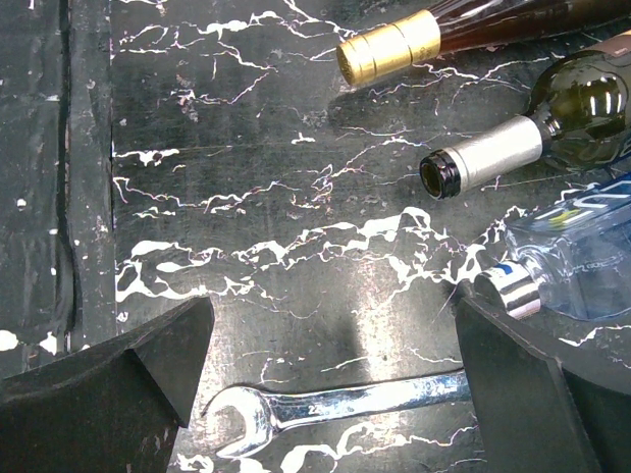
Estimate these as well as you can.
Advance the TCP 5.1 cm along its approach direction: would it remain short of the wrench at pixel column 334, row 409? No.
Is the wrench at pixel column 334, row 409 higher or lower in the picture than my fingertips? Lower.
